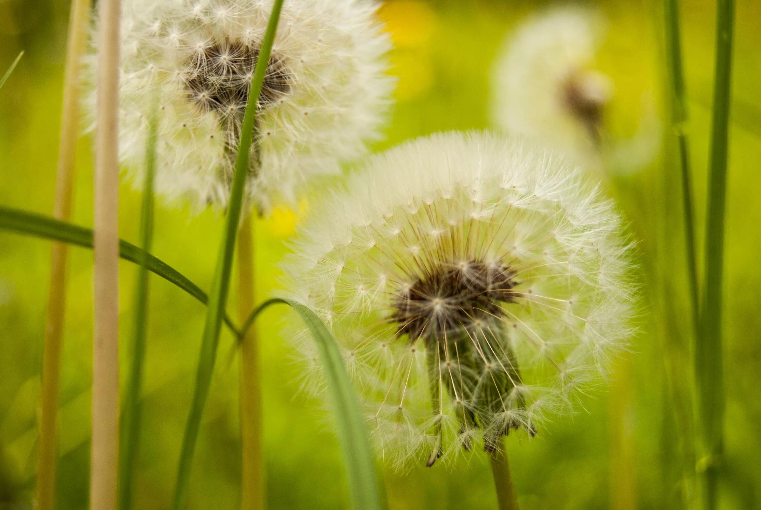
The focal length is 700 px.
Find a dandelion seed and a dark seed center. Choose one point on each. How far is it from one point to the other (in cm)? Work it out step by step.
Dandelion seed: at (467, 289), depth: about 8.6 cm
Dark seed center: at (453, 300), depth: about 8.5 cm
Gap in the image plane: about 0.2 cm
Depth gap = 8.6 - 8.5 = 0.1 cm
Straight-line distance = sqrt(gap in the image plane^2 + depth gap^2) = sqrt(0.2^2 + 0.1^2) = 0.2 cm
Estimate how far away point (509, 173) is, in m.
0.092
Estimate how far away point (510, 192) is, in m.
0.093
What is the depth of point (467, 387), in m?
0.085
